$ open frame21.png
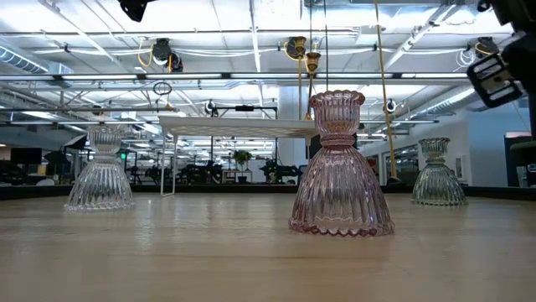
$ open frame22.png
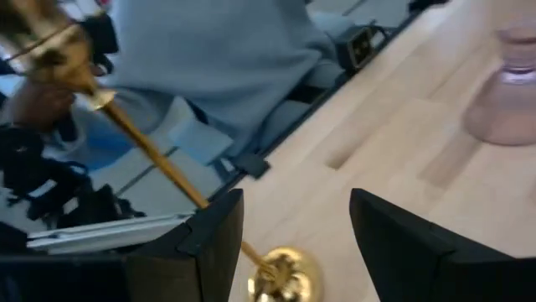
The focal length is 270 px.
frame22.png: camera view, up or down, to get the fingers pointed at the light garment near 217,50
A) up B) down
A) up

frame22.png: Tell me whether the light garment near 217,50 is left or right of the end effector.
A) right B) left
B) left

